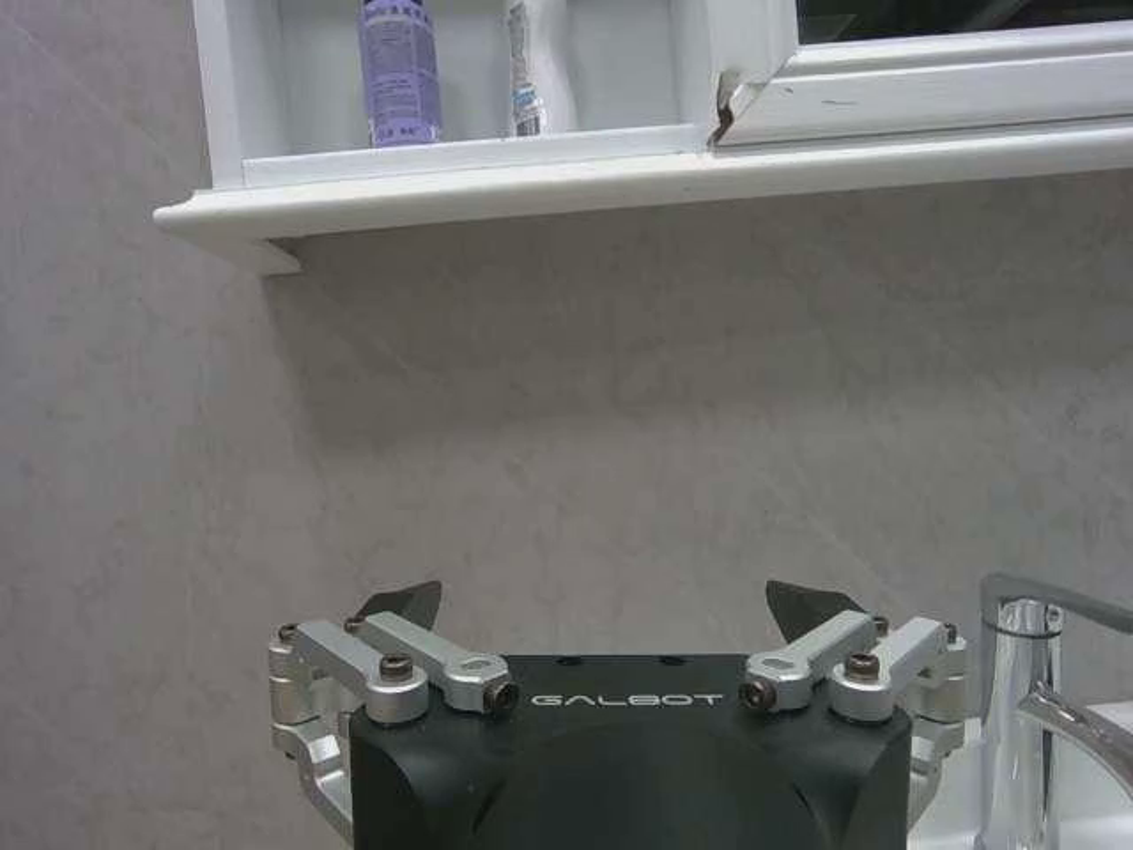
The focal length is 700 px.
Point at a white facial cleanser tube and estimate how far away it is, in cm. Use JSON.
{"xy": [540, 92], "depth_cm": 43.3}
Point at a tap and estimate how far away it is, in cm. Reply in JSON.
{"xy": [1024, 712], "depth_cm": 41.7}
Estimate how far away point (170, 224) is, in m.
0.36
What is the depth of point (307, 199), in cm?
36.2
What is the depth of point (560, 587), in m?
0.50
